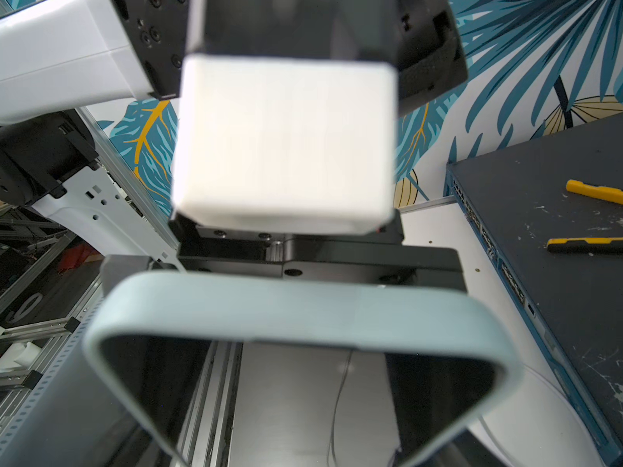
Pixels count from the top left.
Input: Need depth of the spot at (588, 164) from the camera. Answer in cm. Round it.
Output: 45
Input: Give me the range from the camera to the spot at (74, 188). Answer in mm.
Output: 246
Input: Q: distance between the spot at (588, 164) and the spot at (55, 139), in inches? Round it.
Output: 28
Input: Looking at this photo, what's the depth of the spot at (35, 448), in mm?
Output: 425
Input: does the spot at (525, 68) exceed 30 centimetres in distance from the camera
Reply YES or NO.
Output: YES
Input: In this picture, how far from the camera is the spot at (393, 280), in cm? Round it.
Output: 11
